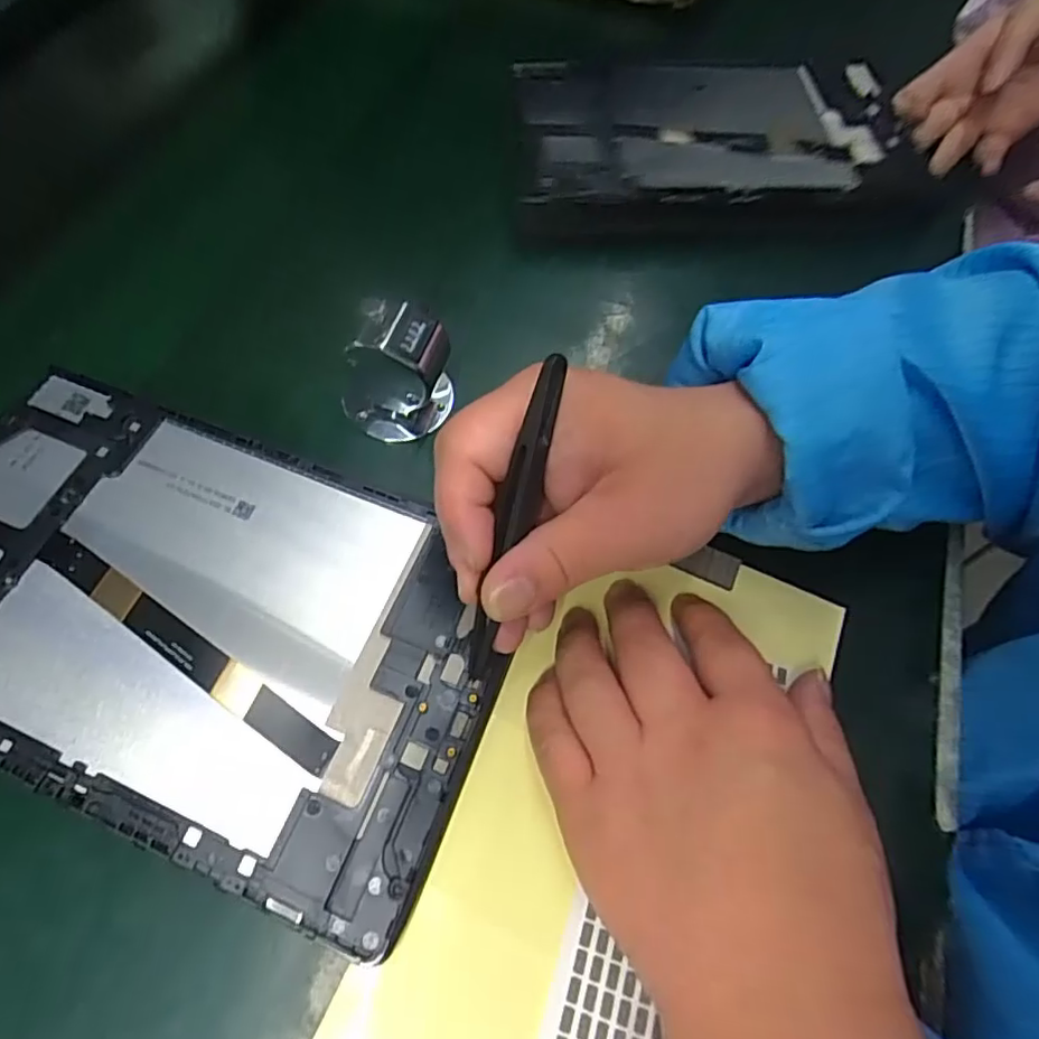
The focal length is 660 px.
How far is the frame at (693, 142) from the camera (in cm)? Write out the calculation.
Opposite edges: (527, 132), (904, 134)
True span ≈ 23.6 cm
Span in pixels = √((904 − 527)² + (134 − 132)²) = 377 px
Distance from the camera = focal length × true span / span in pixels = 660 × 23.6 / 377 = 41.3 cm
